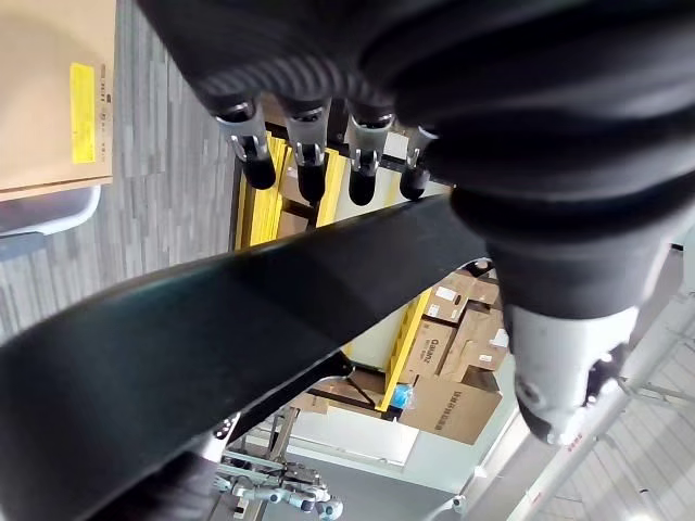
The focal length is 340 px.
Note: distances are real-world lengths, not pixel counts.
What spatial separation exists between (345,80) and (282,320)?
2.60 inches

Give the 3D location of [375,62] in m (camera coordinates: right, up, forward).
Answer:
(0.004, 0.039, 0.061)

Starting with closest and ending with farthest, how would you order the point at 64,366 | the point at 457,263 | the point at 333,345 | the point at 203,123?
the point at 64,366
the point at 333,345
the point at 457,263
the point at 203,123

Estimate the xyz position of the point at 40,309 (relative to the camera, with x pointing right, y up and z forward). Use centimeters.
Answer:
(-88.0, -8.7, 94.6)

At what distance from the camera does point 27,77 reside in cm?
29.5

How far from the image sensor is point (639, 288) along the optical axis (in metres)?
0.07

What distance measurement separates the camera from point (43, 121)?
32.3 centimetres

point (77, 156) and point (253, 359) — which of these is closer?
point (253, 359)

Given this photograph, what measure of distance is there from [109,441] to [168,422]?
0.041ft

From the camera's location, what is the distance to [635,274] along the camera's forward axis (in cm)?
6.5

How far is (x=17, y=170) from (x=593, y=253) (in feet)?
1.46

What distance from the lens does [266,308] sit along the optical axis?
0.334 ft

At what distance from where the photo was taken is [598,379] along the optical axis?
0.293ft

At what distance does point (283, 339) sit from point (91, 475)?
0.05m

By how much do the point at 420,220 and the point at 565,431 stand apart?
93mm

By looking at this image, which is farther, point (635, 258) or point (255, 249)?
point (255, 249)

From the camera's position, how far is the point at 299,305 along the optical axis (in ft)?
0.35

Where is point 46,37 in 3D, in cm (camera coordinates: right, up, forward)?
(-28.0, 22.0, 30.1)

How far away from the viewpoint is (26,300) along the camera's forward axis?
0.90 meters

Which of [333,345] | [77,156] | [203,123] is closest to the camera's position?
[333,345]

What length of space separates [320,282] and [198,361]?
4.4cm

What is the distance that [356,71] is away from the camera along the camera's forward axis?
6.5cm

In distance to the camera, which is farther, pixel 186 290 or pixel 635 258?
pixel 186 290
